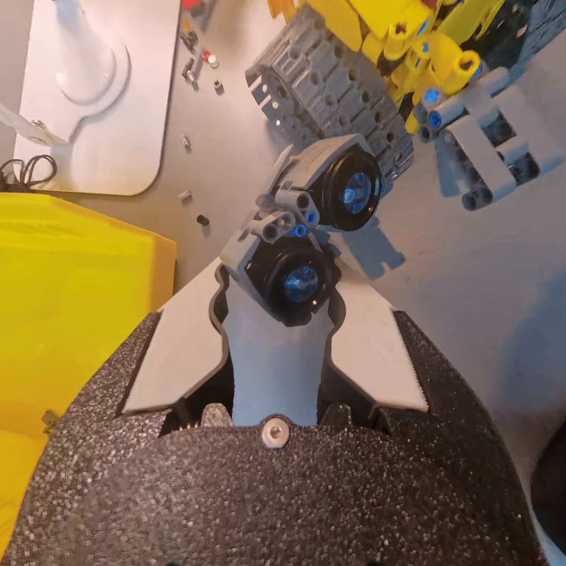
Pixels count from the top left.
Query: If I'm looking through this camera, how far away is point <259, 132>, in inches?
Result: 7.9
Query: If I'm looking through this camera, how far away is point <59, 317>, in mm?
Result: 228
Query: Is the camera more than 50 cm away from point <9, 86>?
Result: no
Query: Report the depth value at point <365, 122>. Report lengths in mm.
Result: 129
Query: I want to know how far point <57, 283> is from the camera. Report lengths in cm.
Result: 22.9
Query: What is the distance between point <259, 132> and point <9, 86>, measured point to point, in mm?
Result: 284
